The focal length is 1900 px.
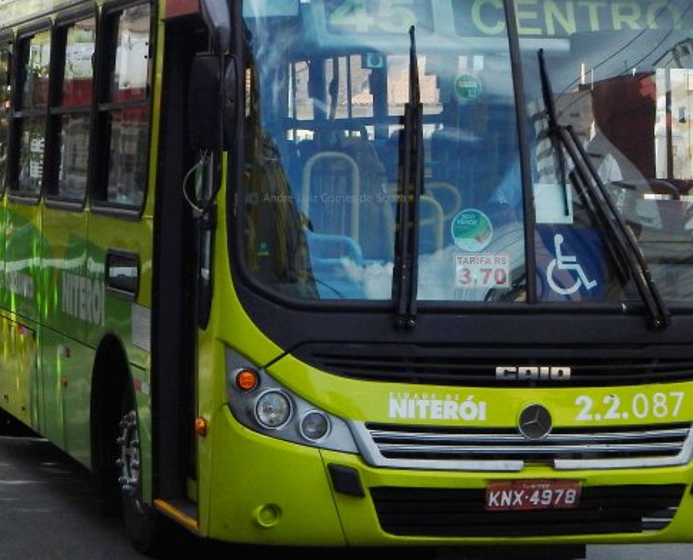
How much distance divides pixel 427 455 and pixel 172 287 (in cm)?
166

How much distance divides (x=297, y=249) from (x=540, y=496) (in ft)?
4.38

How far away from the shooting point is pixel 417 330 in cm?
724

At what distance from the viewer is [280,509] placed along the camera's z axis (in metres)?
7.24

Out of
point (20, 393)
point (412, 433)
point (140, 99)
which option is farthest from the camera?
point (20, 393)

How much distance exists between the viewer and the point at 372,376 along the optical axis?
7237 mm

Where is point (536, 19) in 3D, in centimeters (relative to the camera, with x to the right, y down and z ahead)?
(76, -105, 760)

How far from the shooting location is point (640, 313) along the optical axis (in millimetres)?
7453

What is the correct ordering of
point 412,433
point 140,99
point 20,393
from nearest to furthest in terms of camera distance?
point 412,433 → point 140,99 → point 20,393

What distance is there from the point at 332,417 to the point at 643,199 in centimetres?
156

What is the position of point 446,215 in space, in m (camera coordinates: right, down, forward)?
(0.39, -0.25, 7.40)

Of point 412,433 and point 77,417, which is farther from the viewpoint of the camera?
point 77,417

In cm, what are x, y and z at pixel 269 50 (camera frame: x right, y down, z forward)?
(-30, -90, 747)

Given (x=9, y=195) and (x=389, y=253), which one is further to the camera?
(x=9, y=195)

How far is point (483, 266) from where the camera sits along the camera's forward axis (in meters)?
7.38

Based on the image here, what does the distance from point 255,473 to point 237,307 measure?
64cm

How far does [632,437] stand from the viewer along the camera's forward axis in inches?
292

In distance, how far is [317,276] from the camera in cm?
734

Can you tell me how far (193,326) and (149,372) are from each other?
0.38 m

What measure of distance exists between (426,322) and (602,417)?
2.62 ft

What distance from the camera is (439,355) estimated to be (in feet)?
23.7

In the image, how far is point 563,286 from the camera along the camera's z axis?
24.4ft

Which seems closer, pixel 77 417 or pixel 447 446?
pixel 447 446
